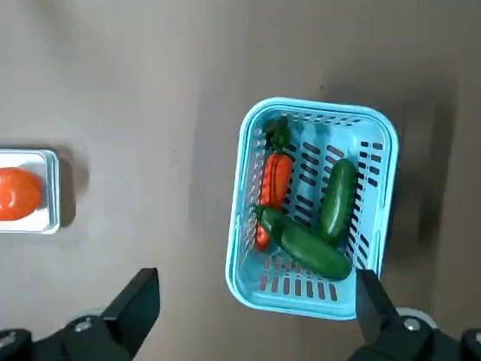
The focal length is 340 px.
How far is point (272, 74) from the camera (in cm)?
56.9
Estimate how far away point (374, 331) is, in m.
0.111
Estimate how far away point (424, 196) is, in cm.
56.8
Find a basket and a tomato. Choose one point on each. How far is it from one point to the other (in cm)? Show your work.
Basket: pixel (246, 163), depth ≈ 43.1 cm
Tomato: pixel (17, 192), depth ≈ 51.3 cm
Difference across the image ≈ 36.5 cm
Depth difference = 51.3 - 43.1 = 8.2 cm
Straight-line distance = √(difference across the image² + depth difference²) = √(36.5² + 8.2²) = 37.4 cm
